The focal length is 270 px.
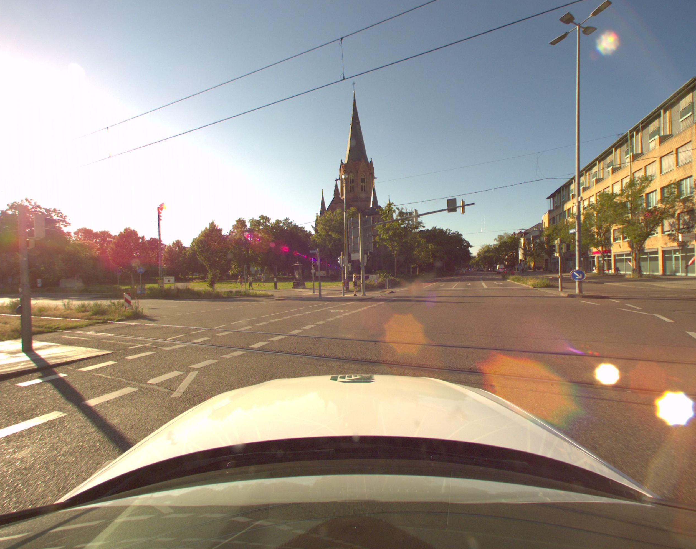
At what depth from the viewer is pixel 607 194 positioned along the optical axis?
3772 cm

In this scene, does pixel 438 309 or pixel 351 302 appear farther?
pixel 351 302

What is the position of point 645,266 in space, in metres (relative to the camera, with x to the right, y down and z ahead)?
(35.04, -0.91, 31.66)

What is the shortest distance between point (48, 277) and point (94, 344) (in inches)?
4066

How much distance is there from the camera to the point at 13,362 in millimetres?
5163

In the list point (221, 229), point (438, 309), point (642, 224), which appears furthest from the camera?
point (642, 224)

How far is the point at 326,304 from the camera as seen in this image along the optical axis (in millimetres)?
15081

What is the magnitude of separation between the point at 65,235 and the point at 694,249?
352 feet

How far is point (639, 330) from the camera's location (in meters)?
6.43

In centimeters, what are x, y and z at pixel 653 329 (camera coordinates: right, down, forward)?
(732, 131, 646)

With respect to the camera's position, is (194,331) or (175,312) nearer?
(194,331)

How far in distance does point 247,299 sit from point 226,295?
3862 mm

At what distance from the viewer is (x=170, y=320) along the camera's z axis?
10.3 meters

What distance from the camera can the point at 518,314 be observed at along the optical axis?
9206 millimetres

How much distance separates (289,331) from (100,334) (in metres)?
5.64

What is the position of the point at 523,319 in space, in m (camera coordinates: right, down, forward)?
(5.46, 1.37, 8.39)

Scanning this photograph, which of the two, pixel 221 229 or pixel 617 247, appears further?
pixel 617 247

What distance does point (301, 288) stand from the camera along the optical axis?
32.2 meters

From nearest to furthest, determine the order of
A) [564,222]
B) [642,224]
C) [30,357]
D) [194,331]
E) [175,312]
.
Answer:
1. [30,357]
2. [194,331]
3. [175,312]
4. [642,224]
5. [564,222]

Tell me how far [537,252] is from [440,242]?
1154 inches

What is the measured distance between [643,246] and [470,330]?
45.6 meters

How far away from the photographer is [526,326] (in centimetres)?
726

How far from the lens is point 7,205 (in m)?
56.8
